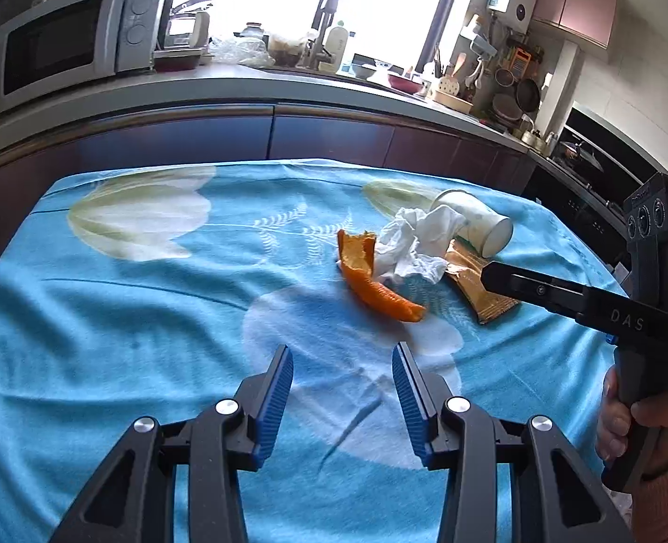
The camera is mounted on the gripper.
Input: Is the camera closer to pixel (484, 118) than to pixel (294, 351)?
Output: No
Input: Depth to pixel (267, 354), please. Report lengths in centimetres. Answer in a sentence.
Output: I'd say 15.4 cm.
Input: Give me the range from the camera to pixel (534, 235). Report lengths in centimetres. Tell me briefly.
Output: Roughly 39.2 cm from the viewpoint.
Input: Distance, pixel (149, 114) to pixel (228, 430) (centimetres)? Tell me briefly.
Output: Around 51.6 cm, point to point.
